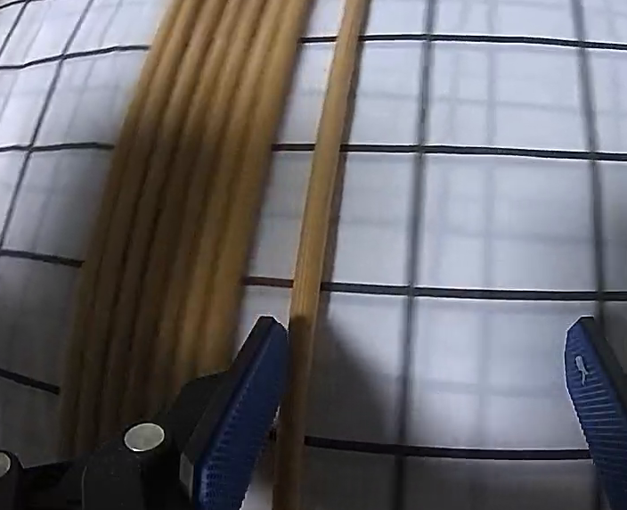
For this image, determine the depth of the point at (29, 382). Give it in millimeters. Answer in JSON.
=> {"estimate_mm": 152}
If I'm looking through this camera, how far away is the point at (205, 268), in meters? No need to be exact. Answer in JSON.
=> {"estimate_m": 0.14}
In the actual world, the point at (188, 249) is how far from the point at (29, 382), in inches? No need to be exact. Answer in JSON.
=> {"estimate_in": 3}
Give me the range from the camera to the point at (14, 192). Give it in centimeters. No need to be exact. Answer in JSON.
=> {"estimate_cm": 18}
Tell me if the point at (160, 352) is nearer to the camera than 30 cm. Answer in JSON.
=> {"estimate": true}
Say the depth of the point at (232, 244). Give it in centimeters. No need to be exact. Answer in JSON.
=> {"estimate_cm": 14}
